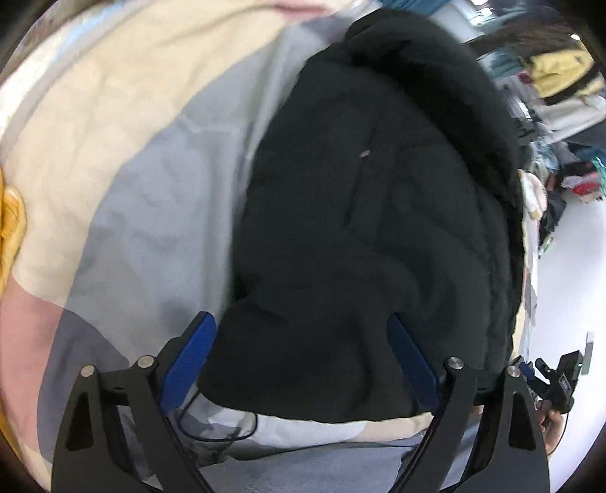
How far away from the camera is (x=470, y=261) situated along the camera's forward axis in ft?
0.661

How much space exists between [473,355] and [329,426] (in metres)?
0.165

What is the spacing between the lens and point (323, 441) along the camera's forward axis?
17.3 cm

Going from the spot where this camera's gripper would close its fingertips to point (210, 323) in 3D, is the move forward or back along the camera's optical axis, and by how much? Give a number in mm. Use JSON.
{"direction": "back", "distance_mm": 30}

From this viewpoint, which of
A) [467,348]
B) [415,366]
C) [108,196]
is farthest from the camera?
[467,348]

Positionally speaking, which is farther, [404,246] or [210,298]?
[404,246]

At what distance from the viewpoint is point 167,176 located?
144 millimetres

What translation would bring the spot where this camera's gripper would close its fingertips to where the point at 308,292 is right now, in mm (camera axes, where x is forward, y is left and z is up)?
(5, -6, 10)

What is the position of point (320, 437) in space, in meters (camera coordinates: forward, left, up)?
(0.172, -0.021, -0.183)

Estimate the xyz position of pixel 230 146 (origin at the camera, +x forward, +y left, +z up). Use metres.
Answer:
(0.165, 0.054, 0.081)

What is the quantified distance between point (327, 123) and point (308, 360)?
0.168 meters

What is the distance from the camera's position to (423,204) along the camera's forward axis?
0.613 ft

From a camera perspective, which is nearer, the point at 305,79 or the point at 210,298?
the point at 210,298

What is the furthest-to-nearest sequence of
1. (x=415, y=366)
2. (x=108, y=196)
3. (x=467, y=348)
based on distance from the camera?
1. (x=467, y=348)
2. (x=108, y=196)
3. (x=415, y=366)

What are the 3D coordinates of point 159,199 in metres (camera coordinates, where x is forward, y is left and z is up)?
(0.141, 0.099, 0.036)

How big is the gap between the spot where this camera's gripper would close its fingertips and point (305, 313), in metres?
0.004

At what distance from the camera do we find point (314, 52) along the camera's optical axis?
21.4 centimetres

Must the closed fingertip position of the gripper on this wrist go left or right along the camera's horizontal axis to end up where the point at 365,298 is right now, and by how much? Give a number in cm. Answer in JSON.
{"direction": "right", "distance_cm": 4.2}

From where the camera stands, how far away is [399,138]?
205 mm

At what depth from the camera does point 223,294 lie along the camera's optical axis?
0.144 m

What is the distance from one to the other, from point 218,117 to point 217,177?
0.188ft

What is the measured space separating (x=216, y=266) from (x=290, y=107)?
14.5 cm

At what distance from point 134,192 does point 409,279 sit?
0.212 metres

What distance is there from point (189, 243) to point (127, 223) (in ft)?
0.172

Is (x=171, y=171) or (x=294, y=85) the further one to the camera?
(x=294, y=85)

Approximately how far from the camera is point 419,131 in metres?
0.226

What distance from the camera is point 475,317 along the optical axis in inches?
7.32
